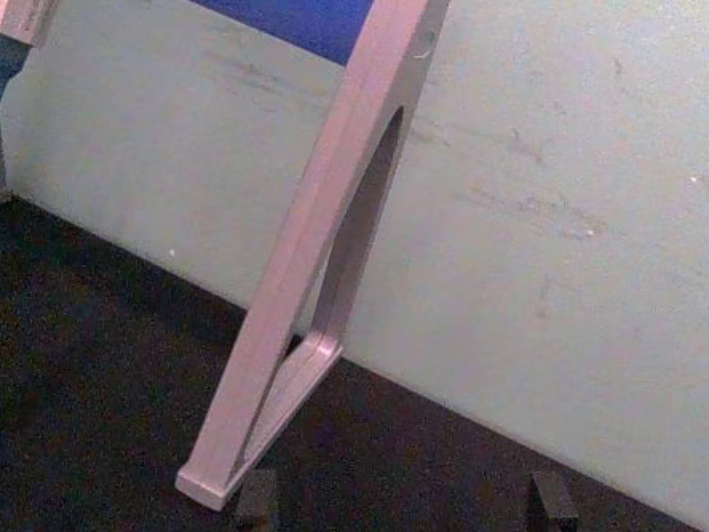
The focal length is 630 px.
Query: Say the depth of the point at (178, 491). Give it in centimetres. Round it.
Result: Depth: 30 cm.
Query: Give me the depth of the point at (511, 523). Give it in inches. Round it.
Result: It's roughly 14 in from the lens.
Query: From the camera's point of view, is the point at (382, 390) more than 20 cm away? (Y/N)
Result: Y.
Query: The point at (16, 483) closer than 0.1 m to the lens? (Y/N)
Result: N.
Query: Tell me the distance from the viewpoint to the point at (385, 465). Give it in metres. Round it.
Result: It's roughly 0.36 m from the lens.
